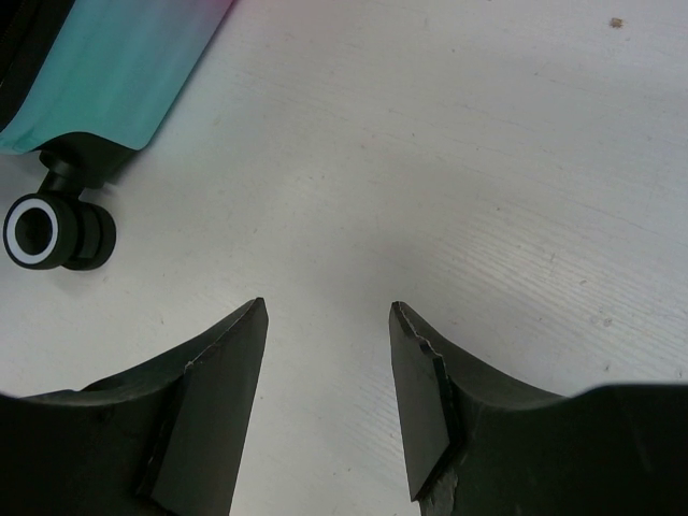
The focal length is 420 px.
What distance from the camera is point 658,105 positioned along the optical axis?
0.211m

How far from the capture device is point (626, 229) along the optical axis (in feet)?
0.691

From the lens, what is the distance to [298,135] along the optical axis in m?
0.281

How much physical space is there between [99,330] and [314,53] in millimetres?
263

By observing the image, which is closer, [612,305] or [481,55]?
[612,305]

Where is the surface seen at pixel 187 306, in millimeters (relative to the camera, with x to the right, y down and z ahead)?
(-112, 30, 300)

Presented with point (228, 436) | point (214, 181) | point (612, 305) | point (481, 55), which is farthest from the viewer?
point (214, 181)

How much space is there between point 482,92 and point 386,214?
0.089 meters

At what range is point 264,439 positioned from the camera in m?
0.270

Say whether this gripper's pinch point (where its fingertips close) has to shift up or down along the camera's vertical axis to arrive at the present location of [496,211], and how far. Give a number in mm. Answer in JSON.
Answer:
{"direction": "up", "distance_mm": 46}

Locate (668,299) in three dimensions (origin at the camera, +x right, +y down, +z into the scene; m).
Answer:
(0.157, 0.017, 0.202)

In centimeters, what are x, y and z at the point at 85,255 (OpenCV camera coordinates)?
(-19.0, -0.7, 30.6)

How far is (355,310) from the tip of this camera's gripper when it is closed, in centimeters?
10.9

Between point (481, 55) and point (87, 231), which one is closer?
point (481, 55)

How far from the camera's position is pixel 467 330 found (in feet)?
0.766

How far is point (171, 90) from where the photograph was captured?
0.303m

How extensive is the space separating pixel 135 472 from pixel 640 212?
0.785 feet

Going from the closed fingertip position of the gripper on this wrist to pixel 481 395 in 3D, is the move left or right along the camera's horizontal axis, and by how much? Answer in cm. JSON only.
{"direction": "right", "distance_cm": 3.0}

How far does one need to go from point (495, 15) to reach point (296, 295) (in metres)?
0.205

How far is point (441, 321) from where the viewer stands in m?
0.239

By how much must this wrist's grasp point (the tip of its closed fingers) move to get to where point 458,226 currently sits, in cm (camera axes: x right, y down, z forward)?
(7.1, -3.8, 9.1)

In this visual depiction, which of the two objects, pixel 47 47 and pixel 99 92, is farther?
pixel 99 92

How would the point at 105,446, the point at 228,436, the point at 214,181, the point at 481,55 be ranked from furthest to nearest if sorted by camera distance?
1. the point at 214,181
2. the point at 481,55
3. the point at 228,436
4. the point at 105,446

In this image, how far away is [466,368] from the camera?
8.9cm

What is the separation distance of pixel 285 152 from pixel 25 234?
19.7 centimetres

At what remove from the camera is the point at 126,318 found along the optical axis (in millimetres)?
319

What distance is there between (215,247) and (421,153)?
0.505 ft
